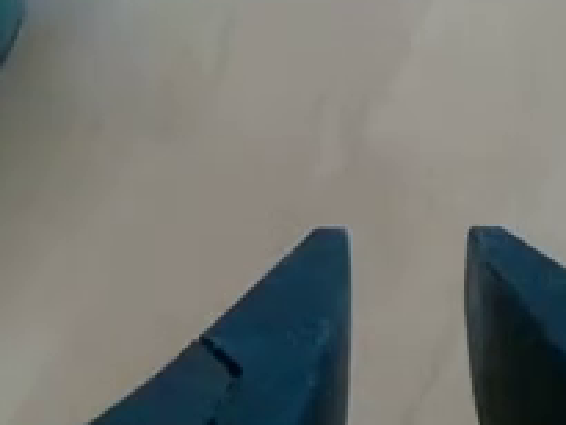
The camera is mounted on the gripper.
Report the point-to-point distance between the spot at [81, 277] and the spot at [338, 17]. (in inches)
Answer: About 4.1 in apart.
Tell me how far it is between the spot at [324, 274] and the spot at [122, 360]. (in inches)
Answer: roughly 6.5 in
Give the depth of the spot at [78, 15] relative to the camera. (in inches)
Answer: Depth: 10.9 in.
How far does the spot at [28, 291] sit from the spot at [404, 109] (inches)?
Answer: About 4.6 in, straight-line.
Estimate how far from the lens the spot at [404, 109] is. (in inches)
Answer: 9.7 in.
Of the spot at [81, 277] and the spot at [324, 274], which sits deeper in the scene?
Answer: The spot at [81, 277] is further away.
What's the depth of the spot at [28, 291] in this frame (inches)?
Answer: It's roughly 10.1 in from the lens.
